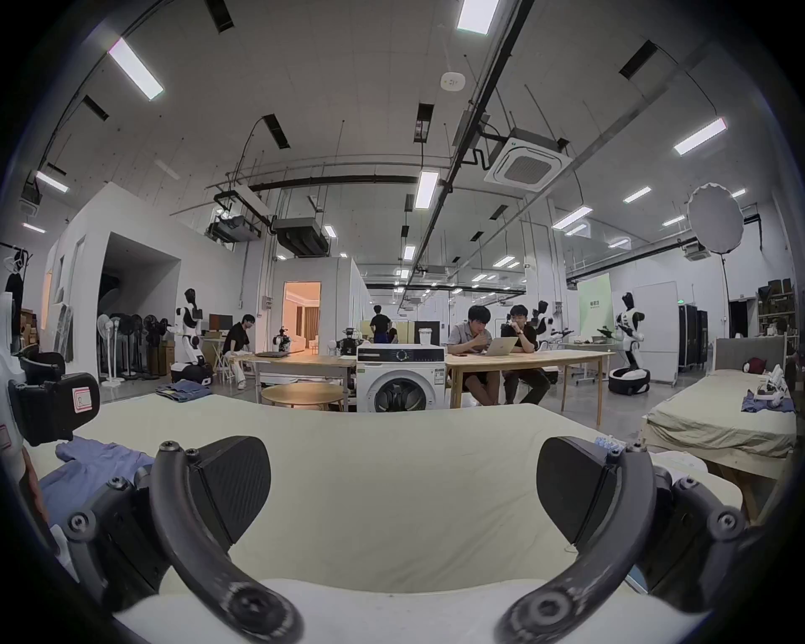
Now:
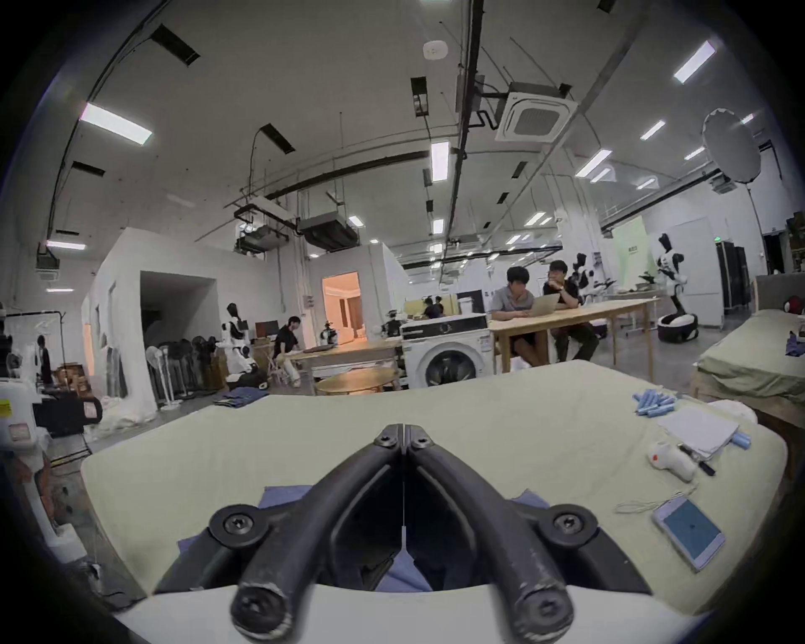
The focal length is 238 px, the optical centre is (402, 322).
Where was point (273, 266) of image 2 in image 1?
[240, 259]
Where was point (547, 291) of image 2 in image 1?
[506, 333]
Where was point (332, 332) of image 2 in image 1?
[285, 339]
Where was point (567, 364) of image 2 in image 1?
[519, 406]
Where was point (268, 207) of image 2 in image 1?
[249, 198]
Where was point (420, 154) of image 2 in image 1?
[408, 179]
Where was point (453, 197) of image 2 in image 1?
[430, 227]
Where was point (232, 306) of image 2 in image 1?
[190, 291]
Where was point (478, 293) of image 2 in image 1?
[436, 324]
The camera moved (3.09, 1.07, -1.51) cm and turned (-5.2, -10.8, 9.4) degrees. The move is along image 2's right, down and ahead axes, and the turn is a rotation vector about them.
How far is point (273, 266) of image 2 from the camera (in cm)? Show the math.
Match in image 1: (240, 259)
Lens distortion: too large to triangulate
Depth ≈ 603.4 cm
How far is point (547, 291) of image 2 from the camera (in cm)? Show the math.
Match in image 1: (506, 333)
Lens distortion: too large to triangulate
Depth ≈ 208.9 cm
